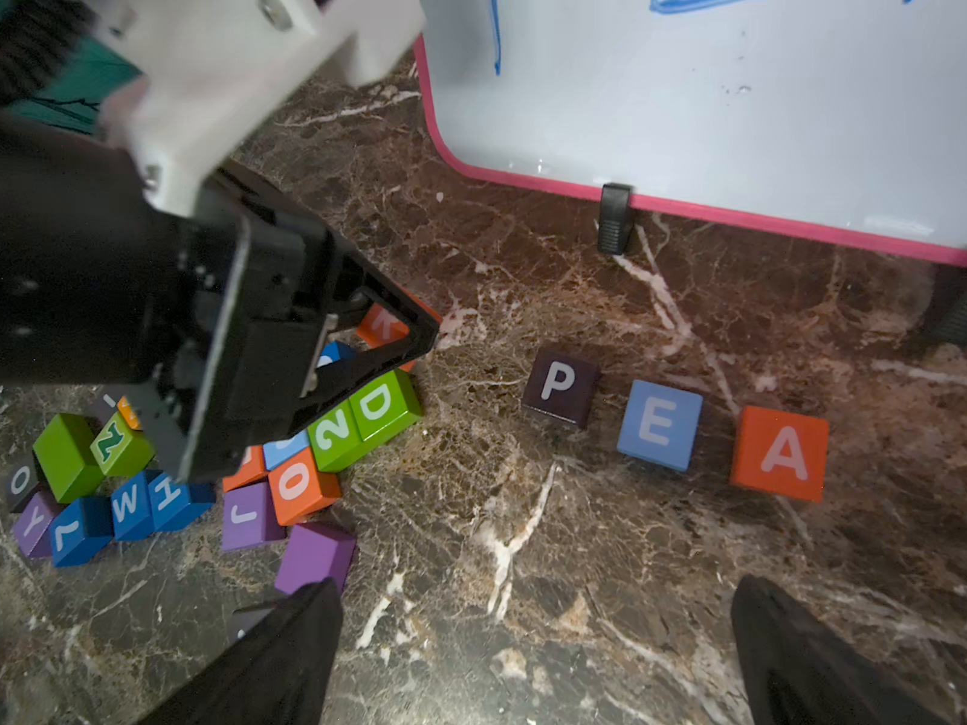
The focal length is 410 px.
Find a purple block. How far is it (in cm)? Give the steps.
Position in the image: (319, 552)
Edge pixels: (285, 553), (347, 571)
Size in the image = √((347 - 285)² + (571 - 553)²) = 65 px
True size ≈ 3.3 cm
Distance from the camera = focal length · true size / size in the image = 410 · 3.3 / 65 = 20.8 cm
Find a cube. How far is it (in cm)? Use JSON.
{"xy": [69, 466], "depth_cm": 27.6}
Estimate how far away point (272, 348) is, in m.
0.103
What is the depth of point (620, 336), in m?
0.204
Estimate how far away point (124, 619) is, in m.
0.249
